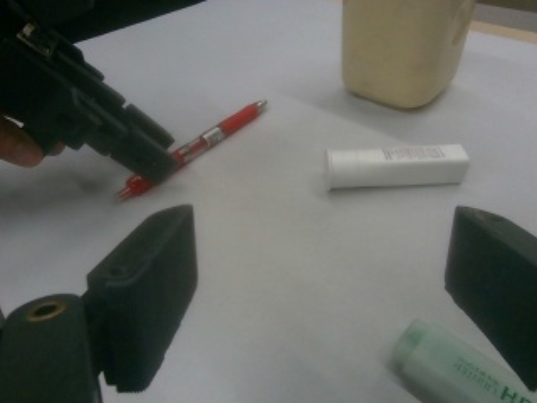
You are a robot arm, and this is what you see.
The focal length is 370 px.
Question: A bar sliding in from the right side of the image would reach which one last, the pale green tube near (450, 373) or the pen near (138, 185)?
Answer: the pen

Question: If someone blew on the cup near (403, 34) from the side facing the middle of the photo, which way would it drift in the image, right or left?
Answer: right

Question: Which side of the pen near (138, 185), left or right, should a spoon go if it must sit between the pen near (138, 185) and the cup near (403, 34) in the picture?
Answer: right

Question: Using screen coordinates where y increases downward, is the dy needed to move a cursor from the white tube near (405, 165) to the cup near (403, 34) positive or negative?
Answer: negative

